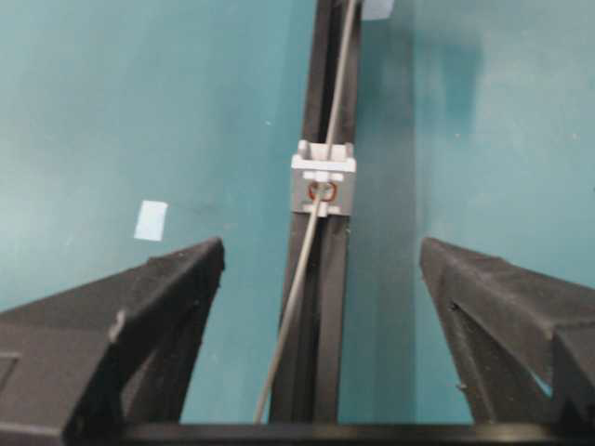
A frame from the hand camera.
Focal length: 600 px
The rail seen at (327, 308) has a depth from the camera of 0.188 meters.
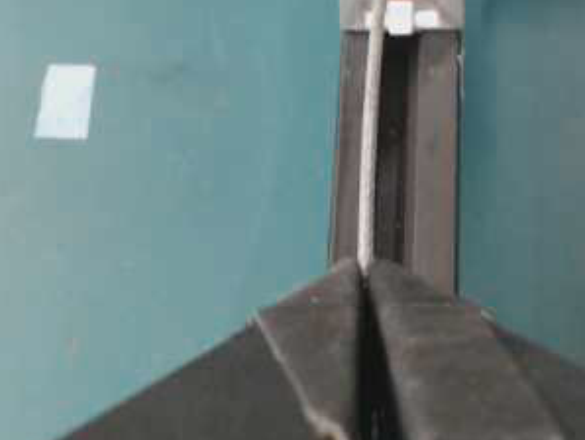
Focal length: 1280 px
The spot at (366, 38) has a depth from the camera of 0.212 meters.
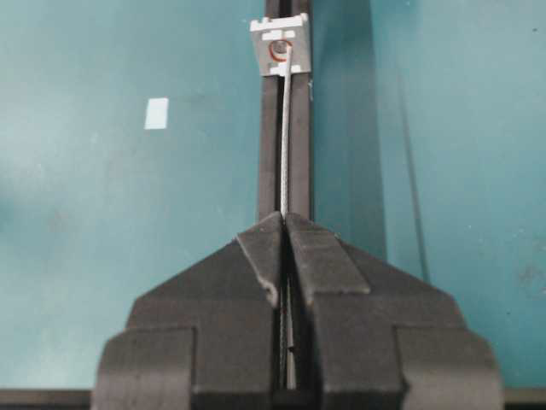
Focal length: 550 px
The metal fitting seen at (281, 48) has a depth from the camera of 0.210 meters.
